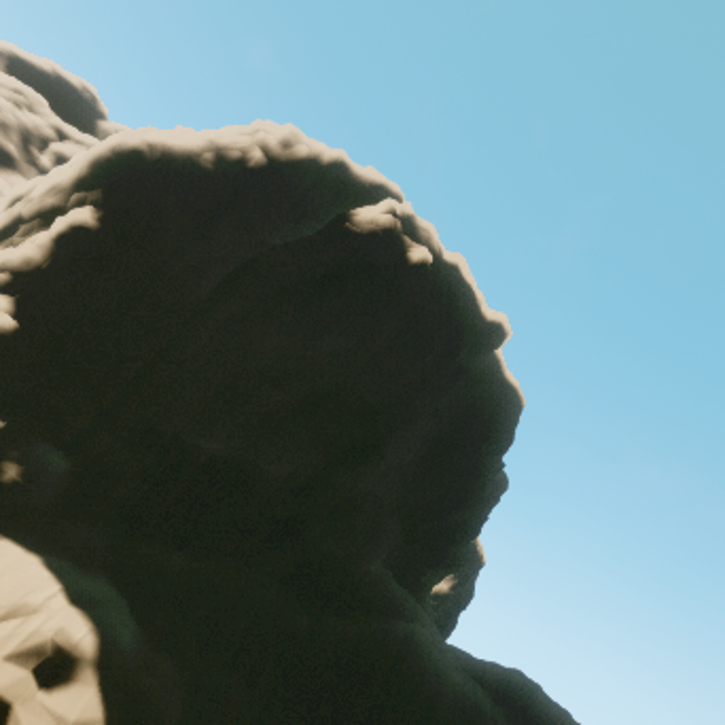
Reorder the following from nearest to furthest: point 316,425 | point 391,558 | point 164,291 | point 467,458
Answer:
point 164,291, point 316,425, point 391,558, point 467,458

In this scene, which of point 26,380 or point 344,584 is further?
point 344,584

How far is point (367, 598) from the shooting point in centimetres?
3671

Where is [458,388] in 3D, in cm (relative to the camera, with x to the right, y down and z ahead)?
(633, 179, 4356)

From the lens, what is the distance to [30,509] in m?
26.6

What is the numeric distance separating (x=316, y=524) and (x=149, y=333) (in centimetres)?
1293

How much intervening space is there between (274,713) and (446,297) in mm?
22488

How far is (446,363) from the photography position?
39497 mm

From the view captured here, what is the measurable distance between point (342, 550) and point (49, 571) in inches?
656

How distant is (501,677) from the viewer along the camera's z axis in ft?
131

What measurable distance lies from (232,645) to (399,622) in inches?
390

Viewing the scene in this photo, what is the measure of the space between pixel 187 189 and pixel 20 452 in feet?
44.9

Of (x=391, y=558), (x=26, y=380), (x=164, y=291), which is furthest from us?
(x=391, y=558)

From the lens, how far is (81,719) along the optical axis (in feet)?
66.5

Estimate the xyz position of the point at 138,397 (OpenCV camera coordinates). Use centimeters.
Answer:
(-1047, 173, 3269)

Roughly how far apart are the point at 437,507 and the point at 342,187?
21428 mm

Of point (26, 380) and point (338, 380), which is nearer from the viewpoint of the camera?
point (26, 380)

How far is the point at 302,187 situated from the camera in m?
34.3

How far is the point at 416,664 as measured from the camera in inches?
1304

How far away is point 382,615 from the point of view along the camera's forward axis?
3630cm

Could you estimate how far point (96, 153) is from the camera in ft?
104

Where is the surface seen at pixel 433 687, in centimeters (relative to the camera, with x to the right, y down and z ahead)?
(358, 1623, 3284)

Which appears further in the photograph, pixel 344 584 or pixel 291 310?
pixel 344 584
